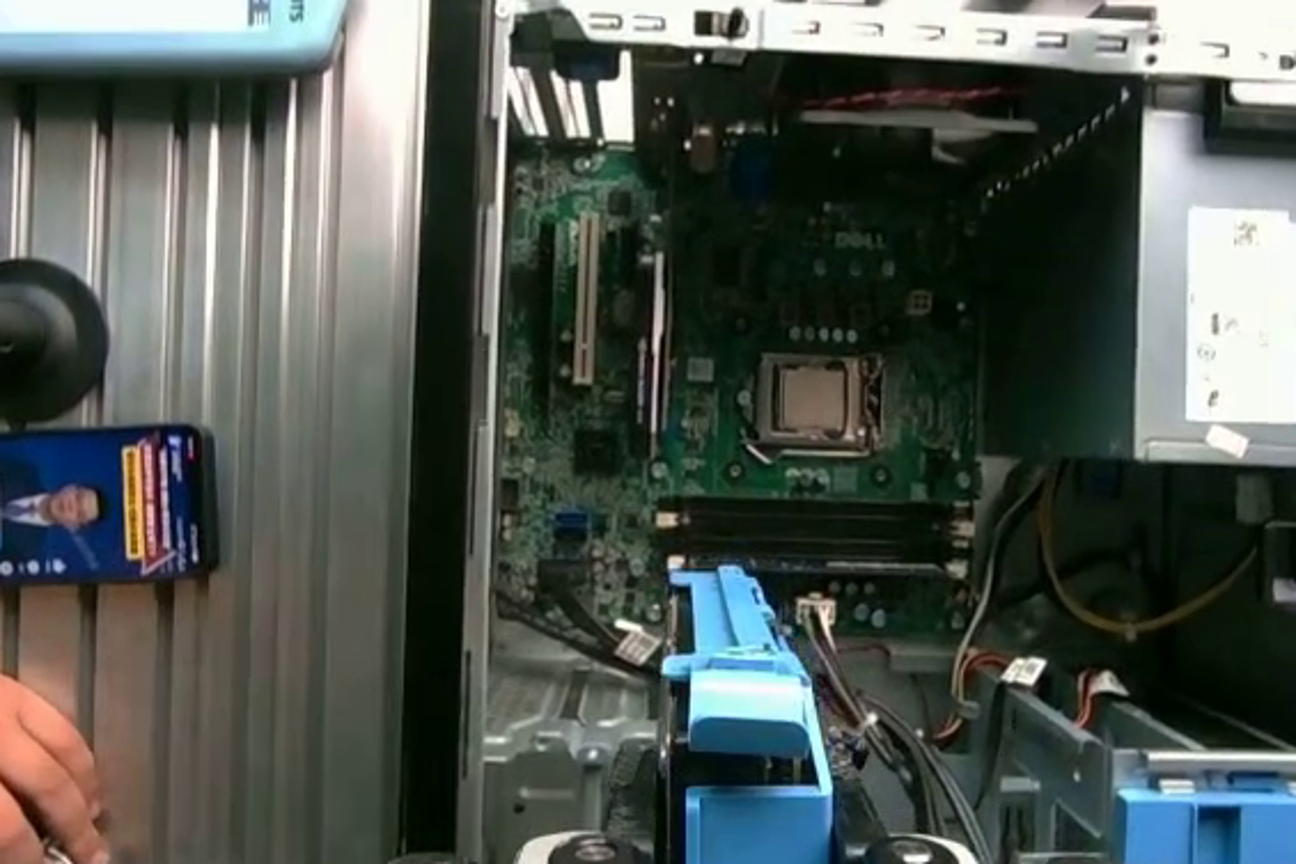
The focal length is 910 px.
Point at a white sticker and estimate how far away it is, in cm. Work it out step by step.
Pixel: (1244, 255)
Edge pixels: (1243, 211), (1243, 422)
Size in pixels = 422 - 211 = 211 px
Physical size: about 7.8 cm
Distance from the camera = focal length * physical size / size in pixels = 910 * 7.8 / 211 = 33.6 cm
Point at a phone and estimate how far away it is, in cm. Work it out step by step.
Pixel: (72, 507)
Edge pixels: (77, 430), (83, 584)
Size in pixels = sqrt((83 - 77)^2 + (584 - 430)^2) = 154 px
Physical size: about 7.8 cm
Distance from the camera = focal length * physical size / size in pixels = 910 * 7.8 / 154 = 46.1 cm
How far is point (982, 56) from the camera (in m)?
0.31
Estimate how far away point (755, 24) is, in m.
0.31
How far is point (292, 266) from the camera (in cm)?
47.3
